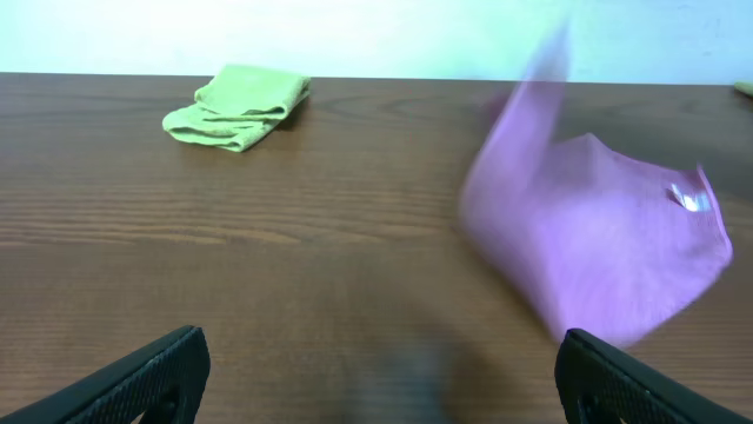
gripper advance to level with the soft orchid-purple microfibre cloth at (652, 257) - 0.208 m.
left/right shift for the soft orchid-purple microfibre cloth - 0.237 m to the right.
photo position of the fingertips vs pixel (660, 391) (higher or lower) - Higher.
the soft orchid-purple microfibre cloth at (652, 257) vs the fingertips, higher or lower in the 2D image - Higher.
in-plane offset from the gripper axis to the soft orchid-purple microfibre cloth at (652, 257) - 0.237 m to the right / 0.108 m down.
